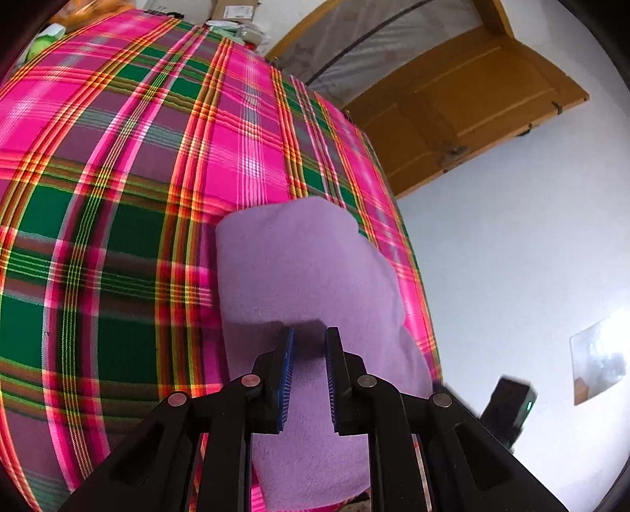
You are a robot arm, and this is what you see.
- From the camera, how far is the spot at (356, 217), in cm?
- 35.0 cm
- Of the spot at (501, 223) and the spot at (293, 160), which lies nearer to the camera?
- The spot at (293, 160)
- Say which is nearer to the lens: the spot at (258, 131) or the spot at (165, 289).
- The spot at (165, 289)
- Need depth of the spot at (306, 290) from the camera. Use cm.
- 15.1 cm
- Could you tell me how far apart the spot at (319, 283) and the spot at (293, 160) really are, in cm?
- 20.3 cm
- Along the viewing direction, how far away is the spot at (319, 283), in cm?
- 15.5 cm
